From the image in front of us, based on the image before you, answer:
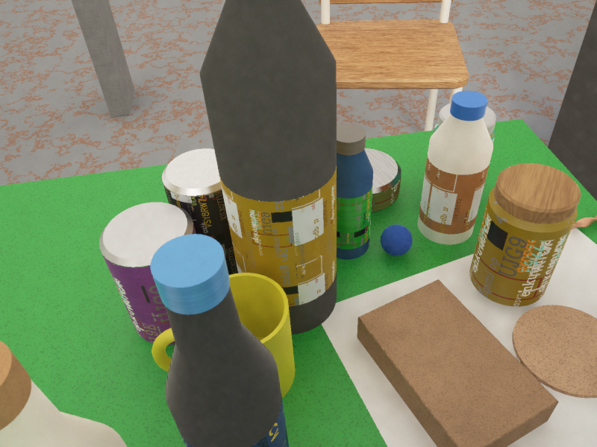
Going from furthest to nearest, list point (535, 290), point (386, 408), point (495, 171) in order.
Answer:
point (495, 171) → point (535, 290) → point (386, 408)

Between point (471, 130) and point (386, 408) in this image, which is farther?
point (471, 130)

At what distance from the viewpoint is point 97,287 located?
50.9 centimetres

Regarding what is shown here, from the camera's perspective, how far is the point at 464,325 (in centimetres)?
41.7

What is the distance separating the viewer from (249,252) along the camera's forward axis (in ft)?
1.297

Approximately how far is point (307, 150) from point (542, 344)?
269 millimetres

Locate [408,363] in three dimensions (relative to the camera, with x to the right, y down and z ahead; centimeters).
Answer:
(8.5, 10.8, 39.3)

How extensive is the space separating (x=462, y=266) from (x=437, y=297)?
8.1 centimetres

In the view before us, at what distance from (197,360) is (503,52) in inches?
103.80

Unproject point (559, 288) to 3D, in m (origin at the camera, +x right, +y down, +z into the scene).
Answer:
(0.243, 0.061, 0.478)

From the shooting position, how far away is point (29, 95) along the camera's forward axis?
7.884 ft

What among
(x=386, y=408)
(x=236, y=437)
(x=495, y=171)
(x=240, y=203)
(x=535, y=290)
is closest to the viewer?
(x=236, y=437)

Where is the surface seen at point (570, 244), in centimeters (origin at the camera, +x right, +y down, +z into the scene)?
(27.5, 2.2, 51.8)

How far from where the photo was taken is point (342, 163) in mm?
450

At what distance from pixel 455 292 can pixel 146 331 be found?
11.12 inches

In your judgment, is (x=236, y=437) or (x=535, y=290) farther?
(x=535, y=290)

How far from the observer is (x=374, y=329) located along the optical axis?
0.418m

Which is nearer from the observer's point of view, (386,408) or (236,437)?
(236,437)

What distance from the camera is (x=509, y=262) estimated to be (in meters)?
0.427

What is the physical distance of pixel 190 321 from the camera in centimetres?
21.3

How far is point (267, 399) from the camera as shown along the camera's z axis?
0.849 ft

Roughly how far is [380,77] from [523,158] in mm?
826

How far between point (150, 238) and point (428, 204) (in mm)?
271
